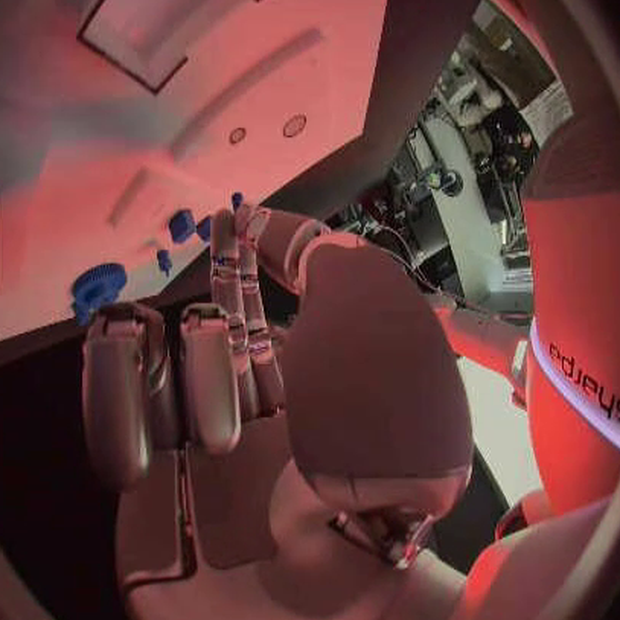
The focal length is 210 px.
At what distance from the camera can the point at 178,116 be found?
0.078m

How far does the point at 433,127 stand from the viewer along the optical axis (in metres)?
2.018

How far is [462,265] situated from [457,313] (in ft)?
9.495

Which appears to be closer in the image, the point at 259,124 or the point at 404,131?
the point at 259,124

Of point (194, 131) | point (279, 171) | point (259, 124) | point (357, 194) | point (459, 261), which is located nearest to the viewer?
point (194, 131)

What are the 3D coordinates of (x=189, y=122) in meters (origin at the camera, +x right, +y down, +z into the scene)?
(-0.069, -0.087, 0.086)

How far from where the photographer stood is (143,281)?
0.740ft

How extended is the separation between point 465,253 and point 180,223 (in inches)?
133.19

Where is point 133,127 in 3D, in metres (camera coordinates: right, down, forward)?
(-0.089, -0.074, 0.062)

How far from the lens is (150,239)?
0.156 metres

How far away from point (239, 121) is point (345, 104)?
10.7cm

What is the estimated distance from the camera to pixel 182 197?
0.137 metres

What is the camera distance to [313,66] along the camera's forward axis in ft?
0.311

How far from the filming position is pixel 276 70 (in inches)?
3.30

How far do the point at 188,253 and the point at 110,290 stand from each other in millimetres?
122

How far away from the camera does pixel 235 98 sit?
8.7cm

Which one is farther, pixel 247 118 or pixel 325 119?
pixel 325 119
